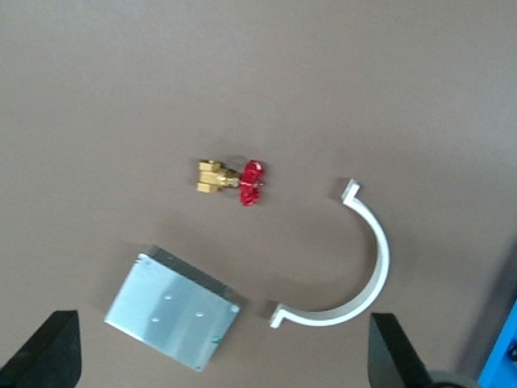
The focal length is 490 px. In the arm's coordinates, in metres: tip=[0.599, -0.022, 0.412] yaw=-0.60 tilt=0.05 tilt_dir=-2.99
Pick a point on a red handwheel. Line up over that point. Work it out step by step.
Red handwheel: pixel (252, 176)
Where the gripper would land: (258, 167)
Offset right in the picture ≈ -0.007 m
Offset up in the picture ≈ -0.008 m
Picture right, in the arm's axes = (cos(yaw), sin(yaw)) = (cos(-0.60), sin(-0.60)) = (0.825, -0.565)
Picture up, in the arm's axes = (-sin(yaw), cos(yaw)) = (0.565, 0.825)
Move = offset right · picture right + offset up · picture up = -0.007 · (0.825, -0.565) + (-0.008) · (0.565, 0.825) = (-0.010, -0.003) m
New position = tip + move = (0.599, -0.022) + (-0.010, -0.003) = (0.589, -0.025) m
Distance to move = √((-0.010)² + (-0.003)²) = 0.010 m
Lined up before moving (within 0.02 m)? 0.010 < 0.02, so yes
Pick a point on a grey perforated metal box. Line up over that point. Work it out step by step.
Grey perforated metal box: pixel (172, 307)
Where the gripper would land: (258, 167)
Offset right in the picture ≈ -0.102 m
Offset up in the picture ≈ -0.163 m
Picture right, in the arm's axes = (cos(yaw), sin(yaw)) = (cos(-0.60), sin(-0.60)) = (0.825, -0.565)
Picture up, in the arm's axes = (-sin(yaw), cos(yaw)) = (0.565, 0.825)
Move = offset right · picture right + offset up · picture up = -0.102 · (0.825, -0.565) + (-0.163) · (0.565, 0.825) = (-0.176, -0.077) m
New position = tip + move = (0.599, -0.022) + (-0.176, -0.077) = (0.423, -0.099) m
Distance to move = √((-0.176)² + (-0.077)²) = 0.192 m
Lined up before moving (within 0.02 m)? 0.192 ≥ 0.02, so no
